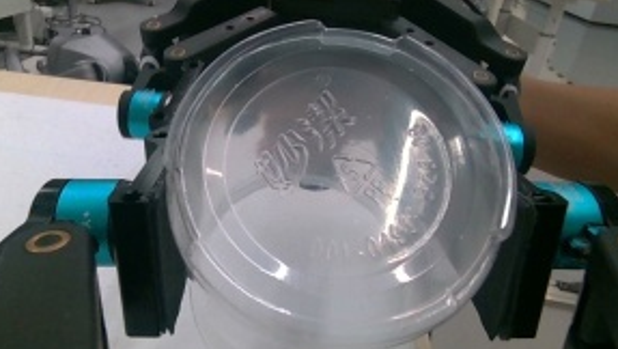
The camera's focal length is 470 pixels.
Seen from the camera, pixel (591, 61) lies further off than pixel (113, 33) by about 0.9 metres.
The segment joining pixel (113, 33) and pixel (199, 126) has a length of 3.2 metres.
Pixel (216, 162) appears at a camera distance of 0.1 metres.
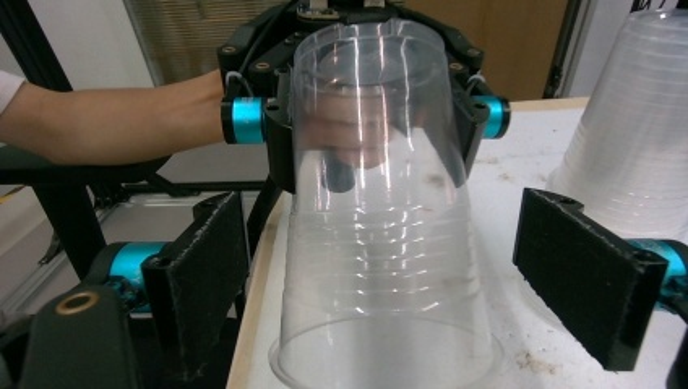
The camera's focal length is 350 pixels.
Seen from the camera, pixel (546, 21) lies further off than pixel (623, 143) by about 1.5 metres.
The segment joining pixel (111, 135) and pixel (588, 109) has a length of 0.4 metres.
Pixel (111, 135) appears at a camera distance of 0.4 metres.
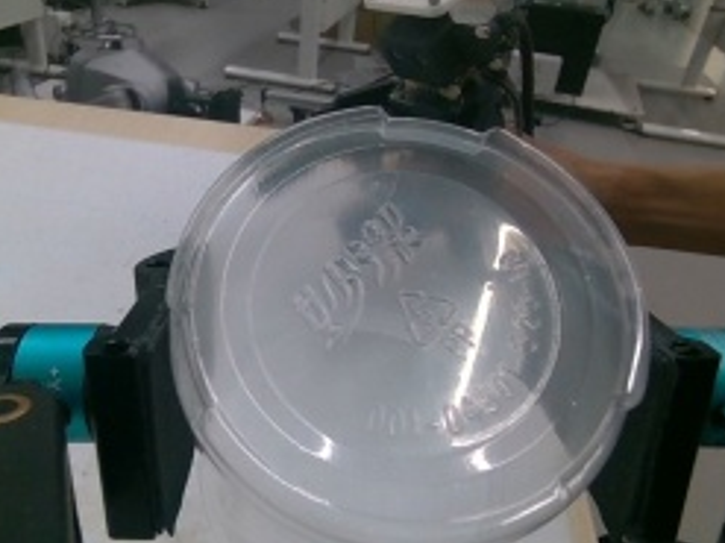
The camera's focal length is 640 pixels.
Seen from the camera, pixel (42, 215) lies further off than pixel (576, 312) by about 0.3 metres.
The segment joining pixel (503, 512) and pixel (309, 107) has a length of 2.3 metres.
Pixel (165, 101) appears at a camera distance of 1.9 metres.
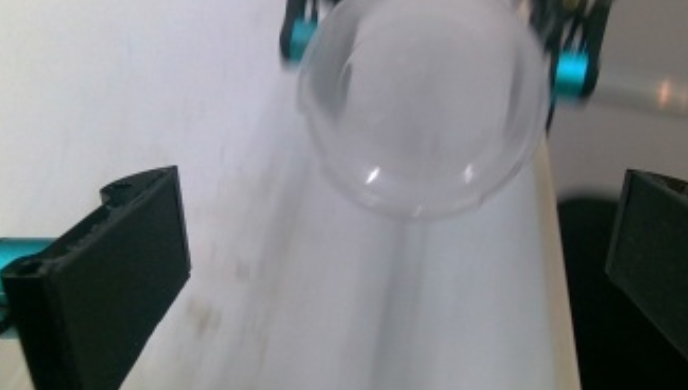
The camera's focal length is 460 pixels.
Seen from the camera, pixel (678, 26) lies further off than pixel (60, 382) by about 1.4 metres.
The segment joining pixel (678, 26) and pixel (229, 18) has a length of 1.7 metres.
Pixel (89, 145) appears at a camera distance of 0.3 metres.
